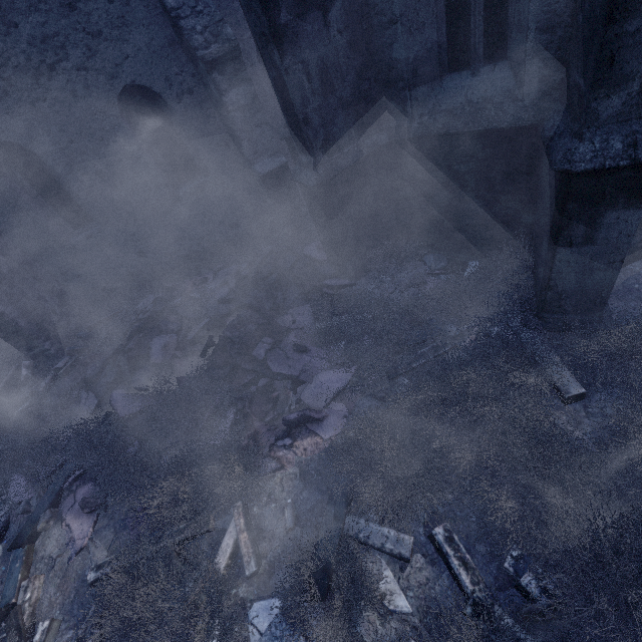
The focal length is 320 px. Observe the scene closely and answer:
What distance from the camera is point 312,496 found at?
3.86m

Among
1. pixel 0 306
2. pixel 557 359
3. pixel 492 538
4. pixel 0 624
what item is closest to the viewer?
pixel 492 538

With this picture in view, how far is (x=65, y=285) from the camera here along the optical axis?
27.8 feet

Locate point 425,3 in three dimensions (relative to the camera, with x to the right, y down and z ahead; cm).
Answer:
(120, -365, 369)

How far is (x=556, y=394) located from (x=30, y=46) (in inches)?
378

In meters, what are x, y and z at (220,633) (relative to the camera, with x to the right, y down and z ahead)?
(-1.01, 3.13, 3.22)

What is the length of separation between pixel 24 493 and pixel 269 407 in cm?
416

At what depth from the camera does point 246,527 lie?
12.3 ft

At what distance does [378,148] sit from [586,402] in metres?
4.20

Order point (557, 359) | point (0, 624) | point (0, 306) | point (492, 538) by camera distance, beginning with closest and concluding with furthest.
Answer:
1. point (492, 538)
2. point (557, 359)
3. point (0, 624)
4. point (0, 306)

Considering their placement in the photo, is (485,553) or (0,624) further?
(0,624)

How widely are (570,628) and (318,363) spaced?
3.50 metres

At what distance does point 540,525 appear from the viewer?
2826 millimetres

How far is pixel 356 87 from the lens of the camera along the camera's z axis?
4.25 meters

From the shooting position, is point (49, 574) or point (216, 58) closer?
point (49, 574)

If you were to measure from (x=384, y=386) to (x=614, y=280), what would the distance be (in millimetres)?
2836

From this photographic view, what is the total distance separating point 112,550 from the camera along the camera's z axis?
166 inches

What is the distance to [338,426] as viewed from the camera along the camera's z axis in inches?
160

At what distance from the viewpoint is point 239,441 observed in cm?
459

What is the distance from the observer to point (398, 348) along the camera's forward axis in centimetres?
466

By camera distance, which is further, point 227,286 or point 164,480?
point 227,286

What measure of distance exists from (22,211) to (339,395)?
8.17 meters

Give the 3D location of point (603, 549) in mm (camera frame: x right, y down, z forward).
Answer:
(2289, 1850, 2602)
